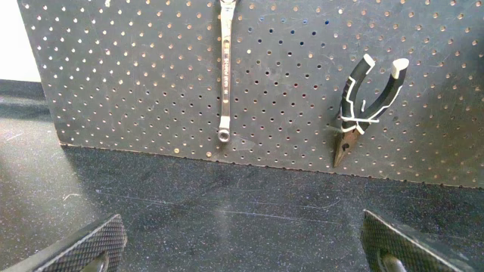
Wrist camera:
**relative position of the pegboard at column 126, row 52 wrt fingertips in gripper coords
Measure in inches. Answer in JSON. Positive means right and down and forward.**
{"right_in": -6.7, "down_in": -1.1, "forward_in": 10.6}

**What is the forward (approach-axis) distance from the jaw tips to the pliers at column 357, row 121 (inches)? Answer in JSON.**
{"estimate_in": 8.5}

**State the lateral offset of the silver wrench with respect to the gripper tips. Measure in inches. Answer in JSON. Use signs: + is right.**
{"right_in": -1.4}

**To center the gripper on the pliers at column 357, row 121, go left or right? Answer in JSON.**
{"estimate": "right"}

